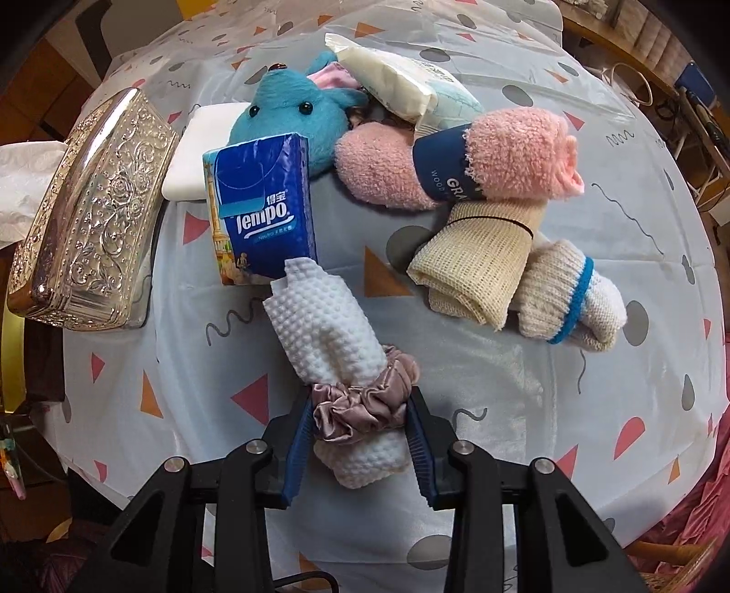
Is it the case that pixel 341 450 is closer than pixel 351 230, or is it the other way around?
pixel 341 450

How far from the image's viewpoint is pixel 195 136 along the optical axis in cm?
15.2

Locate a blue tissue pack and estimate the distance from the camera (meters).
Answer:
[263, 204], 0.105 meters

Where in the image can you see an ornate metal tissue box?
[91, 213]

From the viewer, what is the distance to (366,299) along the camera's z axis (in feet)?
0.476

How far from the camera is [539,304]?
10.2 cm

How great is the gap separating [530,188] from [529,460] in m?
0.137

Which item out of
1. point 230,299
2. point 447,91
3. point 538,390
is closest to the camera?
point 447,91

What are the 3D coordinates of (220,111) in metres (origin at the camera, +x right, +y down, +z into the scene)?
(-0.110, -0.165, 0.158)

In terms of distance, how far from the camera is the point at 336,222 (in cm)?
15.5

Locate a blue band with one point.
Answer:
(579,294)

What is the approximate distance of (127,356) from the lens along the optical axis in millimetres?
156

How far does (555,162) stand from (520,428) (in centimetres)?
12.9

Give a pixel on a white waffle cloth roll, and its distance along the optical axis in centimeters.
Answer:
(325, 329), 11.2 centimeters

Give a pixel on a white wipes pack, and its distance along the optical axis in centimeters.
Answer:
(402, 85), 10.3 centimeters

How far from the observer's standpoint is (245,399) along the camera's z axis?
0.140 metres

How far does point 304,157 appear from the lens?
0.350ft

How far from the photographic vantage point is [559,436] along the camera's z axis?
0.390 ft

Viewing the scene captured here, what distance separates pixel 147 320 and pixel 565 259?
0.247 meters

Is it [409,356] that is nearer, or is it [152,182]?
[409,356]

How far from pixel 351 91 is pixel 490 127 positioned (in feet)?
0.288

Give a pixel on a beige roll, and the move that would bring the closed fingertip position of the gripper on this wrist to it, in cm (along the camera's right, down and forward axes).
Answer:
(478, 264), offset (4.5, -5.7, -2.8)

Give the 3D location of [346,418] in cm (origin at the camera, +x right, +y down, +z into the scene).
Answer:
(-0.4, 3.8, 10.1)
